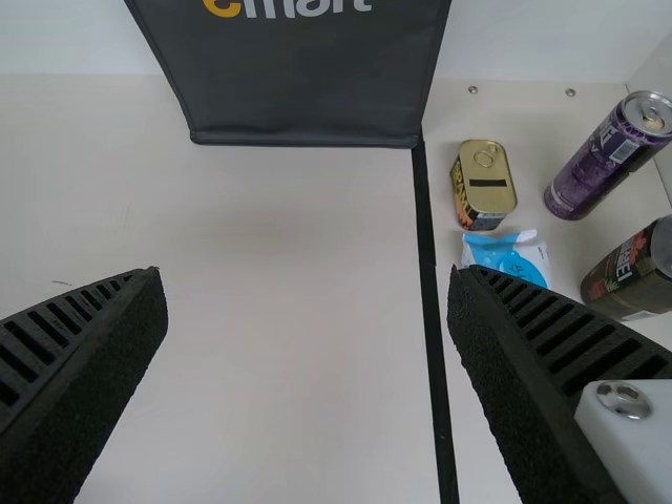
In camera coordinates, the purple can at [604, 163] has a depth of 16 inches.
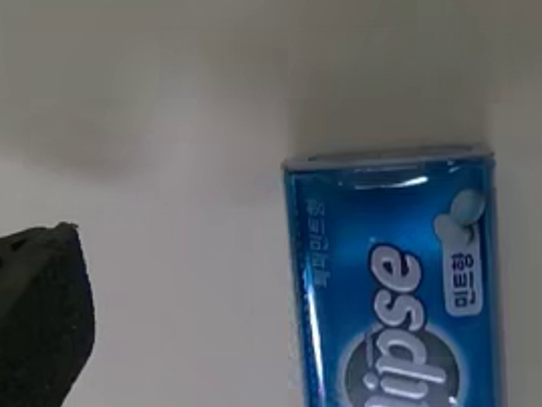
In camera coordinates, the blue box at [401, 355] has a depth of 6 inches.
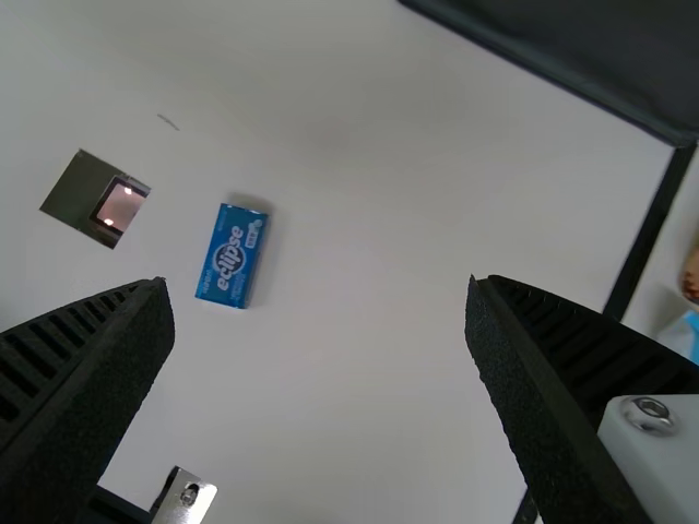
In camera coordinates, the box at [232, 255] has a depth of 13 inches.
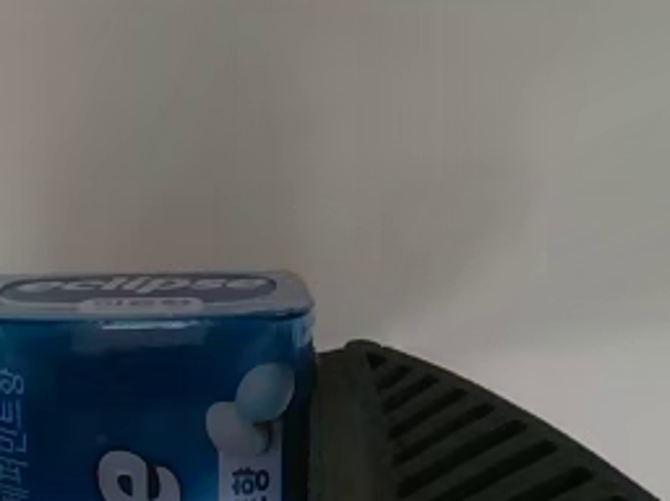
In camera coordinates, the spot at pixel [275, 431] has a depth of 4 inches.
